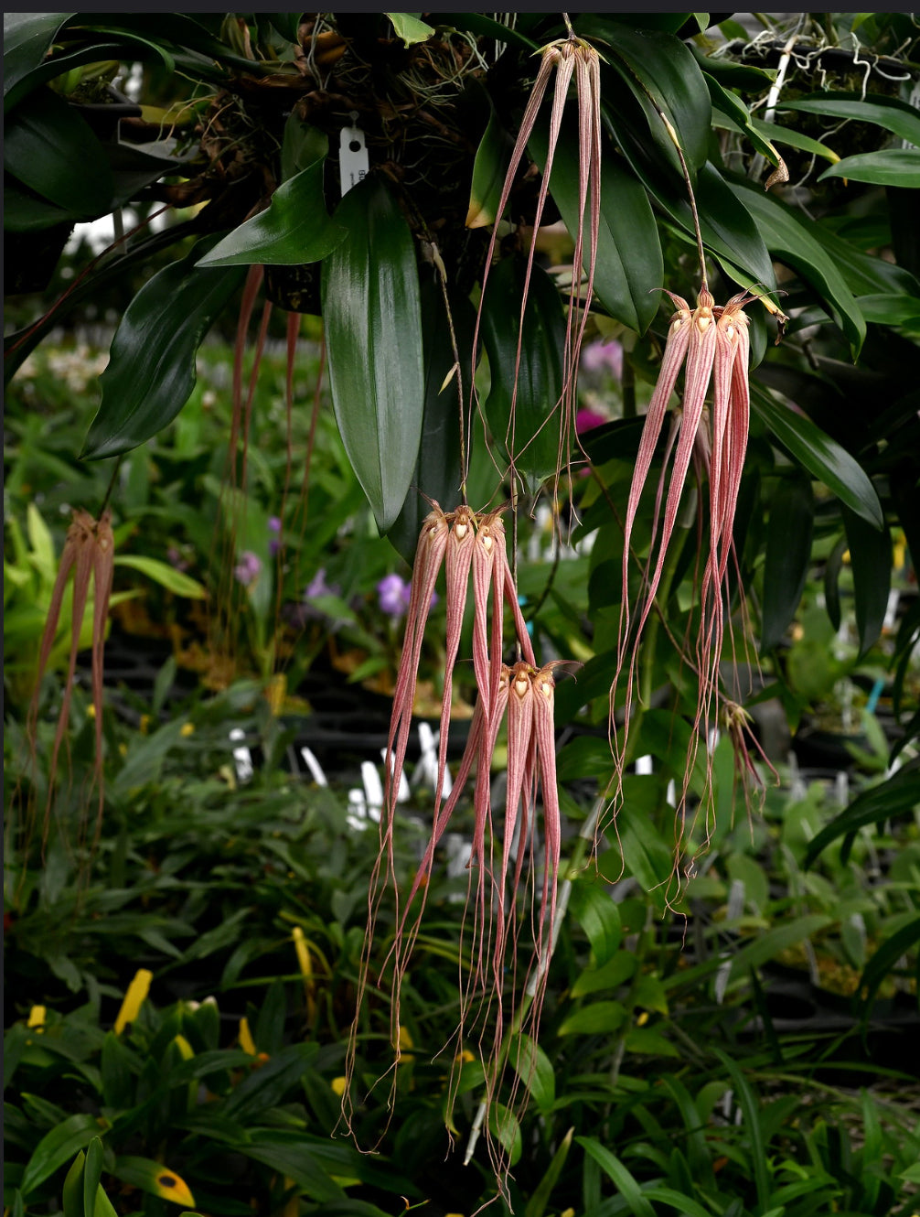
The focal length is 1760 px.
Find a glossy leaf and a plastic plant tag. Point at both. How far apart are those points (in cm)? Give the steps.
Glossy leaf: pixel (375, 346), depth ≈ 83.3 cm
Plastic plant tag: pixel (352, 156), depth ≈ 89.5 cm
Offset in the image plane ≈ 10.7 cm
Depth offset = 89.5 - 83.3 = 6.2 cm
Straight-line distance = √(offset in the image plane² + depth offset²) = √(10.7² + 6.2²) = 12.4 cm
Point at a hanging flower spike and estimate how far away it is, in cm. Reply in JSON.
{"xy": [722, 464], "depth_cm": 76.6}
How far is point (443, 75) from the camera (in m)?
0.917
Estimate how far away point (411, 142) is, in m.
0.914
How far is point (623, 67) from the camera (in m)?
0.845
